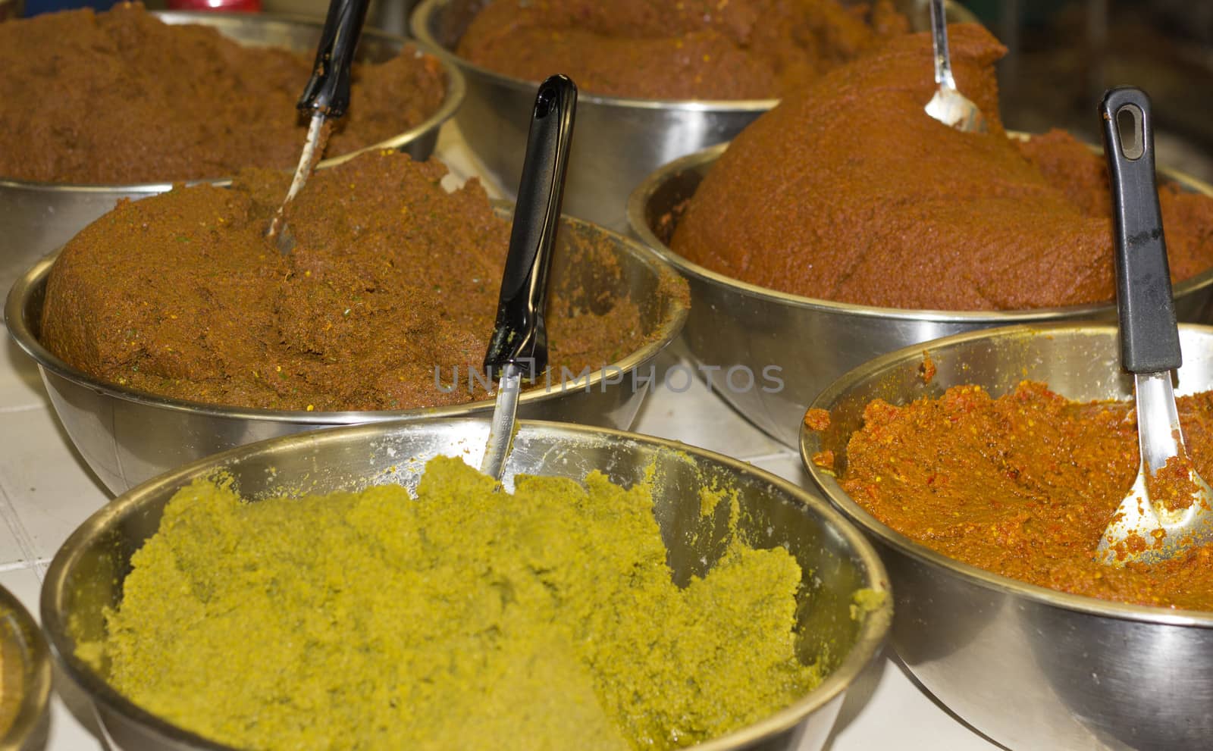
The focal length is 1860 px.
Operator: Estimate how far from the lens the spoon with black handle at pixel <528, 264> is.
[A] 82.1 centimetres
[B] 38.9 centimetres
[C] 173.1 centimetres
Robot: A
